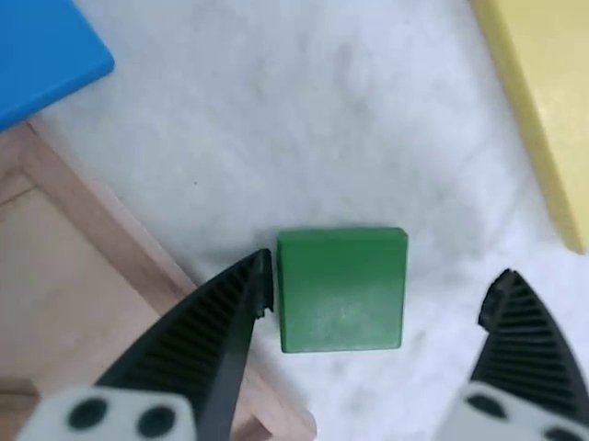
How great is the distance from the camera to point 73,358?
0.127 meters

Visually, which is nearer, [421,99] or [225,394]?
[225,394]

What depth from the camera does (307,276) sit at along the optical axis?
0.404 feet

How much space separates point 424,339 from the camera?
13.8 centimetres

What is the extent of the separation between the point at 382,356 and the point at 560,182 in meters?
0.077

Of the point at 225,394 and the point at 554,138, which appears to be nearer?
the point at 225,394

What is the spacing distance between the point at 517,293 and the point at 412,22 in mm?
78

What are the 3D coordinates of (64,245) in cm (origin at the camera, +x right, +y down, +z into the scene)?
(-6.7, 0.7, 11.7)

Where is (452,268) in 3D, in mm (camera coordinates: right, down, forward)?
(47, 15, 132)

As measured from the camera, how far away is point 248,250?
12.7cm

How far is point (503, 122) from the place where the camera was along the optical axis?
122 millimetres

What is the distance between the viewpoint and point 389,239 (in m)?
0.122

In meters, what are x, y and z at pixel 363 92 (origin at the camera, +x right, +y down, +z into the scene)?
(0.016, -0.036, 0.117)

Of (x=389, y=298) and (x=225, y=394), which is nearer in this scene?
(x=225, y=394)

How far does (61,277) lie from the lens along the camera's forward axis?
0.390ft

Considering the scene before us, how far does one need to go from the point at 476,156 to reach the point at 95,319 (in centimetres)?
12.3

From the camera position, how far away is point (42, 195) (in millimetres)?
113

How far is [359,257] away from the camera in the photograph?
0.402ft

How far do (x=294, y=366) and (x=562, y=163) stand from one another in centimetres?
10.3

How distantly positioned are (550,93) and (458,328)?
7.7cm

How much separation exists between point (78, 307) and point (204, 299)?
0.046 metres
